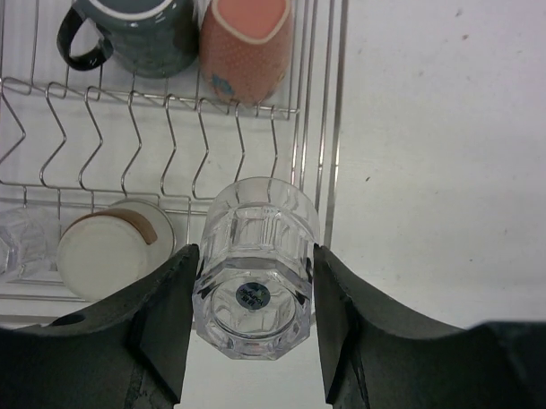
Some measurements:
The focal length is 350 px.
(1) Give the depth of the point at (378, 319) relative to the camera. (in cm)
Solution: ~7.1 cm
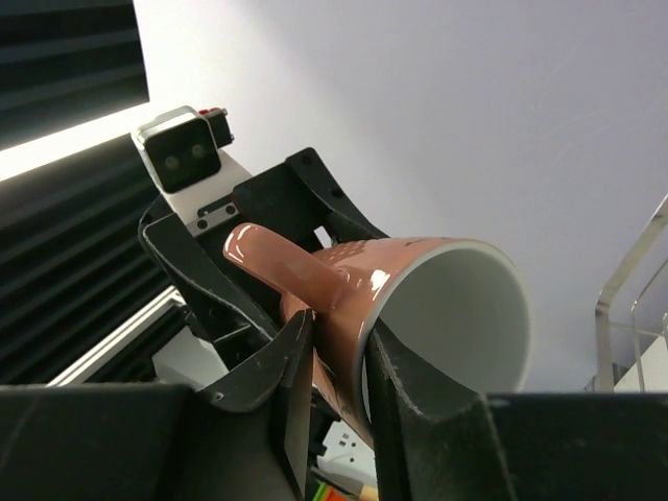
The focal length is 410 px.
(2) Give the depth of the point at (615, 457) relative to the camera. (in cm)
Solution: ~3.0 cm
